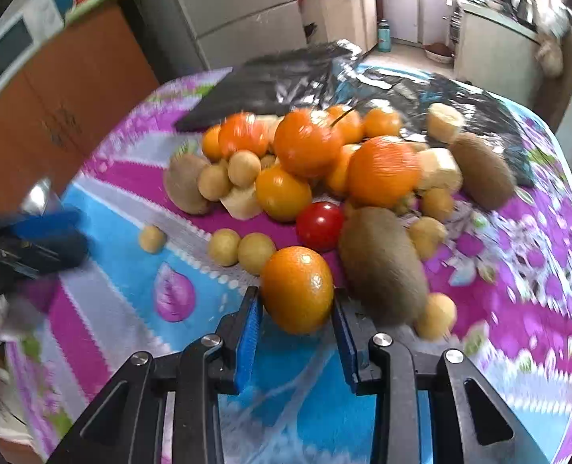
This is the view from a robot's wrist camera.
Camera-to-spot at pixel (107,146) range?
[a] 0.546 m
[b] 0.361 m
[b] 0.361 m

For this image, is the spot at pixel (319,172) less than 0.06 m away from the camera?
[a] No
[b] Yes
[a] No

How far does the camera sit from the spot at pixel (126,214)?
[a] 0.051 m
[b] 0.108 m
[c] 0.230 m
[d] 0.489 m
[c] 0.230 m

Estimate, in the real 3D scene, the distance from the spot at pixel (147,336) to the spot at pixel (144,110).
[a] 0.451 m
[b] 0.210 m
[a] 0.451 m

